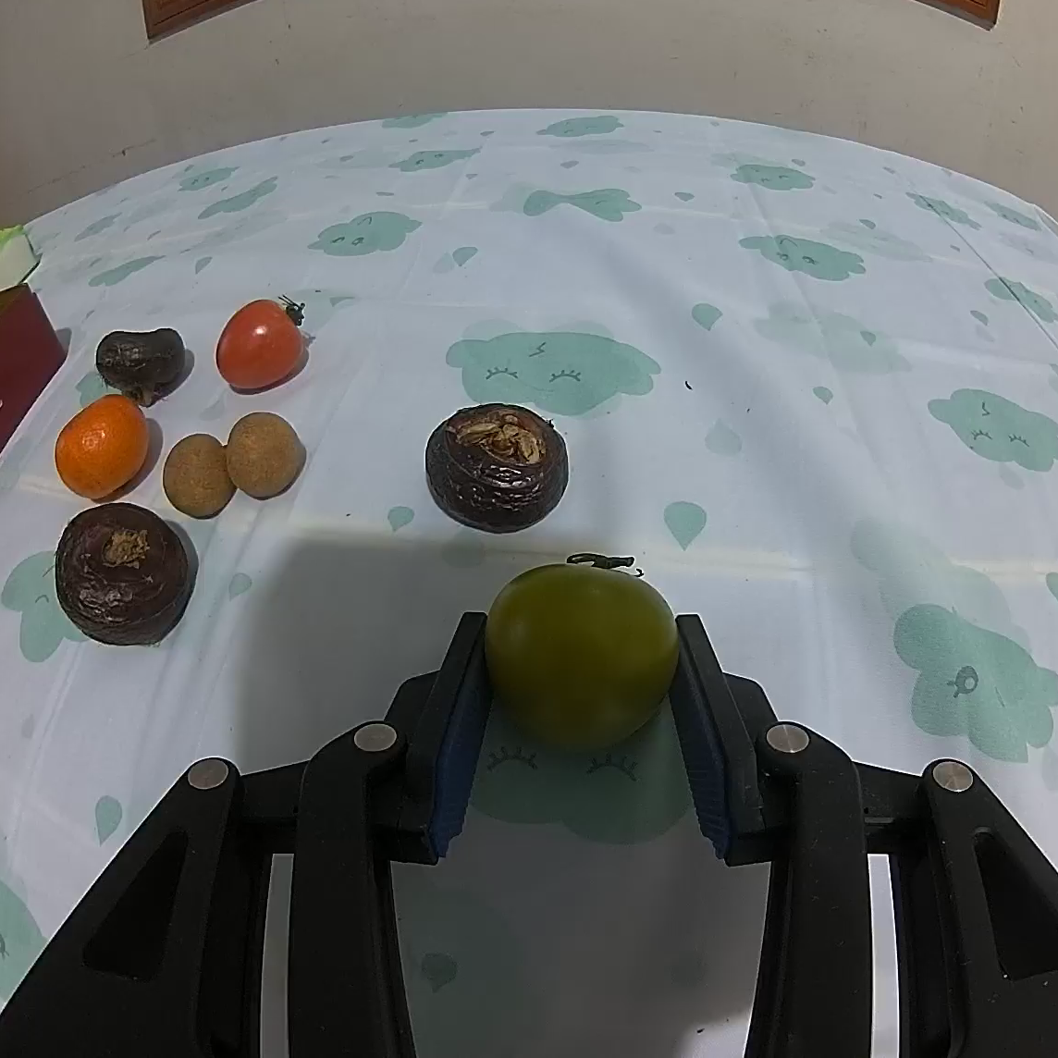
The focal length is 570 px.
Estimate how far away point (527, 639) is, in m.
0.100
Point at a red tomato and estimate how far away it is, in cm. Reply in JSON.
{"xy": [259, 344], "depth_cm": 17.3}
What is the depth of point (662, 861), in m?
0.096
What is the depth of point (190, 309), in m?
0.231
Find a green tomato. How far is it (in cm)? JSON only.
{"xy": [581, 654], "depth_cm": 9.7}
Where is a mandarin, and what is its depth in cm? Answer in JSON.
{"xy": [102, 449], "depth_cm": 13.9}
